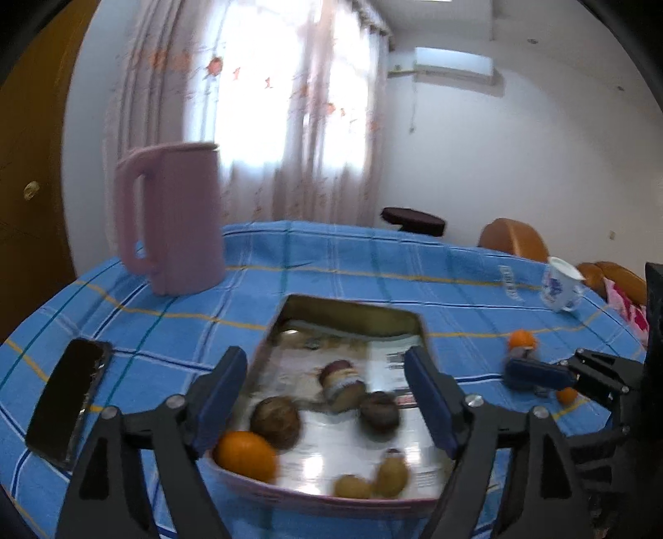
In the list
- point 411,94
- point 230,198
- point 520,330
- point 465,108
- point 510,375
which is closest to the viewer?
point 510,375

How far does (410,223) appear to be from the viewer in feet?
6.62

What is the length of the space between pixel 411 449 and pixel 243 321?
0.23 m

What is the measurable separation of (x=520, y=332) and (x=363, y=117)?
2.21m

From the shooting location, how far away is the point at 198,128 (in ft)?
2.59

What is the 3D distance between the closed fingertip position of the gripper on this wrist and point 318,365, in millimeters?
119

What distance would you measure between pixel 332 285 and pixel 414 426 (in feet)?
0.84

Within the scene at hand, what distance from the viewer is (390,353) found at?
0.26 m

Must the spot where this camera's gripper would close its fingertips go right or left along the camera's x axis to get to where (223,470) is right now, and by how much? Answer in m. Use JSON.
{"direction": "left", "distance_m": 0.052}

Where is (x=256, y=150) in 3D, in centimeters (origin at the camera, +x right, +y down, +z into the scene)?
(-34.1, -66.6, 111.5)

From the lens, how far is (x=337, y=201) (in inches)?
76.61

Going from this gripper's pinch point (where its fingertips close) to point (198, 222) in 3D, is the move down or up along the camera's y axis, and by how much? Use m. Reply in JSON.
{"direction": "up", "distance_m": 0.120}

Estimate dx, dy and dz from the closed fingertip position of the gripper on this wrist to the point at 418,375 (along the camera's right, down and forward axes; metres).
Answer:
(0.040, 0.004, -0.033)

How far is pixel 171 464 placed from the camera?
0.05 metres

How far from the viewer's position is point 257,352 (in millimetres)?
186

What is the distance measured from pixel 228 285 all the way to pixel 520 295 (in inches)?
22.79

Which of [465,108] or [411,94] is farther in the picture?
[411,94]

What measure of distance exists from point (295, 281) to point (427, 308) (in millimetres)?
208

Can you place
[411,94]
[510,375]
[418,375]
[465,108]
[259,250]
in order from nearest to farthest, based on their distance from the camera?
[418,375] → [510,375] → [259,250] → [465,108] → [411,94]

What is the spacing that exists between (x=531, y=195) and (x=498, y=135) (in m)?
0.68

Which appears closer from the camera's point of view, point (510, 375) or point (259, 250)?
point (510, 375)

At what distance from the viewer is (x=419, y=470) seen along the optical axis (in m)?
0.14

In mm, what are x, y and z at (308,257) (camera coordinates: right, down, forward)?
(-28, -45, 439)

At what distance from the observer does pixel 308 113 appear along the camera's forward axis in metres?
1.23

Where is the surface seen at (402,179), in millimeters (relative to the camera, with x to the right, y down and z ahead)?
(819, -1088, 2410)

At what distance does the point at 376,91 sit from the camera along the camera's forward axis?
1851mm

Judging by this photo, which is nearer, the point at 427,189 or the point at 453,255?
the point at 453,255
